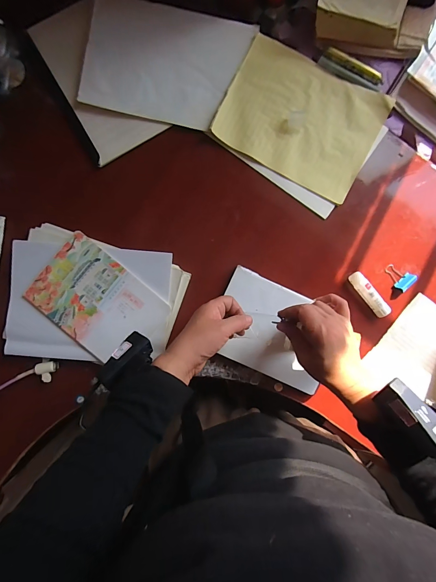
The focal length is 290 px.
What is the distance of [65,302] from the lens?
46.9 centimetres

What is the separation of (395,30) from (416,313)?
0.449 metres

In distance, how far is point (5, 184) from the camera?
1.594ft

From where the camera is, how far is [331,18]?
44.0cm

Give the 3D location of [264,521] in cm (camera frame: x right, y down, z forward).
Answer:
(3.0, 14.8, 18.5)

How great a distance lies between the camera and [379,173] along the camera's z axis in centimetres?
49.6

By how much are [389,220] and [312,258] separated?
151 millimetres

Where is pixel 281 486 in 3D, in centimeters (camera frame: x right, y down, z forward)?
(5.7, 17.3, 25.6)

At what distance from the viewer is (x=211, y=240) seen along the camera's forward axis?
1.637 feet

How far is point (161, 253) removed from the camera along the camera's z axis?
47.4cm

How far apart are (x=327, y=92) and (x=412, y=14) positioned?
0.166 meters

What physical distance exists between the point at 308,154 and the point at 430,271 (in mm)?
293

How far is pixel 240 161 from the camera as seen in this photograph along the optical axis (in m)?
0.484

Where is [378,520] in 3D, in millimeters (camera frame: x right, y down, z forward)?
(106, 153, 191)

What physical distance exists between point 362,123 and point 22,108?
569 millimetres

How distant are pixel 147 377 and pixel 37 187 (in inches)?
15.24

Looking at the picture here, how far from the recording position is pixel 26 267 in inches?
18.62

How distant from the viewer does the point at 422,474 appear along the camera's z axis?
0.926ft
